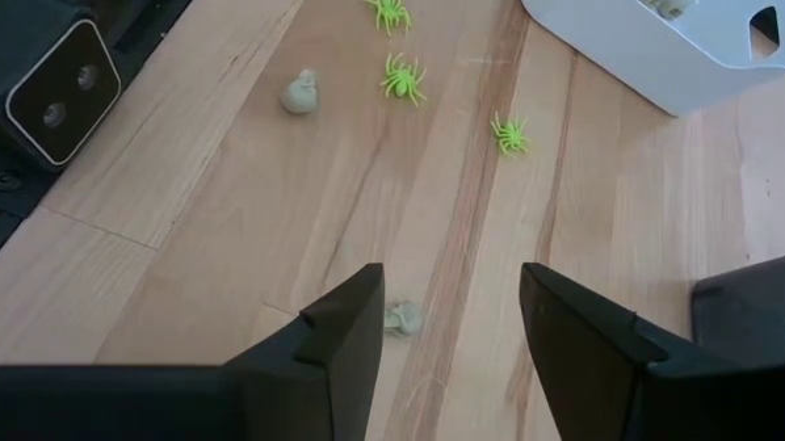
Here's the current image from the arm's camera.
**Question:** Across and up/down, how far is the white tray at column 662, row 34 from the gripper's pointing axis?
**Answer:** Right: 160 millimetres, then up: 63 millimetres

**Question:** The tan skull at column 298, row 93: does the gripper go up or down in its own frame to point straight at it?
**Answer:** Up

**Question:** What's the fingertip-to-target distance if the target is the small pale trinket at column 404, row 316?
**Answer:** About 103 millimetres

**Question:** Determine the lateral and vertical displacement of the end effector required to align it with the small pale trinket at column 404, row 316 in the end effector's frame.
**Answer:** Left: 14 millimetres, then down: 66 millimetres

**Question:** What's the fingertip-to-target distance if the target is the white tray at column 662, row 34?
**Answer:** About 276 millimetres

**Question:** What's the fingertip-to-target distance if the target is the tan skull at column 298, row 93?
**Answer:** About 140 millimetres

